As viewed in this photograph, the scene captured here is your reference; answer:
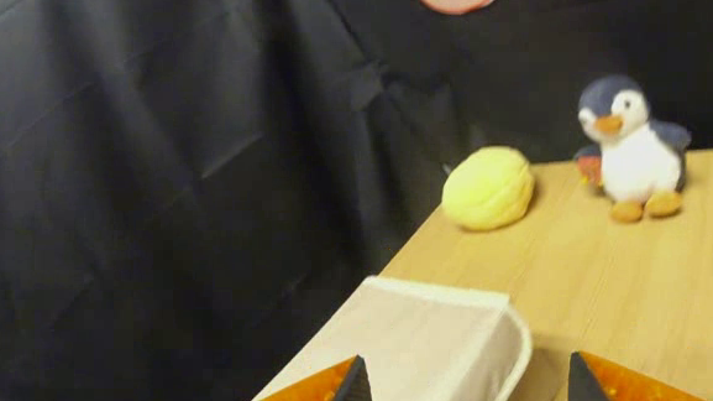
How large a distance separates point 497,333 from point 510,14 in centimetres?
72.1

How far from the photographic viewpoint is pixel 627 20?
0.515 meters

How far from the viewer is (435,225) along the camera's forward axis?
2.648ft

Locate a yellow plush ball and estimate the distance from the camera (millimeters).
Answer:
(486,187), 629 millimeters

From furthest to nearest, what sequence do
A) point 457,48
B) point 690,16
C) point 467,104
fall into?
point 467,104
point 457,48
point 690,16

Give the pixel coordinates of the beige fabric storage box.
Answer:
(425,379)

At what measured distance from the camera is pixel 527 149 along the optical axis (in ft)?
3.115

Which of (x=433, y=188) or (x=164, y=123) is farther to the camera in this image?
(x=433, y=188)

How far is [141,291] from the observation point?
0.842 m

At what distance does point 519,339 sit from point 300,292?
2.922 ft

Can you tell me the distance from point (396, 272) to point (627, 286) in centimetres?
44.3

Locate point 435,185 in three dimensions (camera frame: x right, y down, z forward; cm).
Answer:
(24.2, -5.5, 123.0)

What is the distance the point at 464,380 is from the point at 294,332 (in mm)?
914

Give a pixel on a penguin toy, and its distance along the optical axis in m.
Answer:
(635,150), 0.445 m

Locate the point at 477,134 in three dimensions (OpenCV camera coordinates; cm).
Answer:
(32.4, -20.9, 105.5)

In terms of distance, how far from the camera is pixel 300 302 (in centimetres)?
110.4

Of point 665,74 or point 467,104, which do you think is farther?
point 467,104

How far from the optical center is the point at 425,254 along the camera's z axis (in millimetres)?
746

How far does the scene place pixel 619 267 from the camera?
0.422 m

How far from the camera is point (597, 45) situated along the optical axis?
0.598 meters
